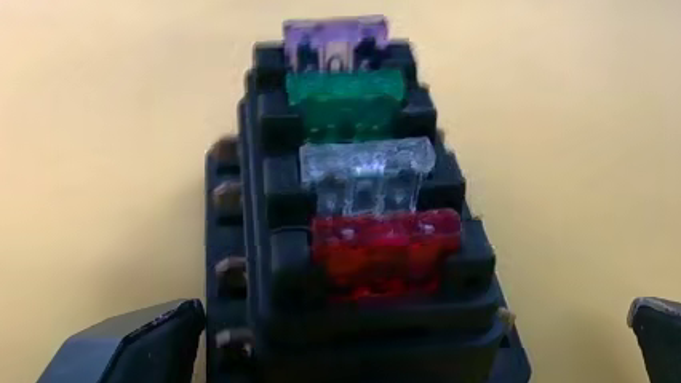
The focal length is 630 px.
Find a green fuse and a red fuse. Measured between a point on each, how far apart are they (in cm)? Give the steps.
Green fuse: pixel (346, 104), depth ≈ 10.6 cm
Red fuse: pixel (374, 256), depth ≈ 8.7 cm
Gap across the image ≈ 2.7 cm
Depth gap = 10.6 - 8.7 = 1.9 cm
Total distance = √(gap across the image² + depth gap²) = √(2.7² + 1.9²) = 3.3 cm
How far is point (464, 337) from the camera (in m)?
0.09
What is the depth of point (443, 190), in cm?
9.9
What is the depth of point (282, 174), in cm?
9.9
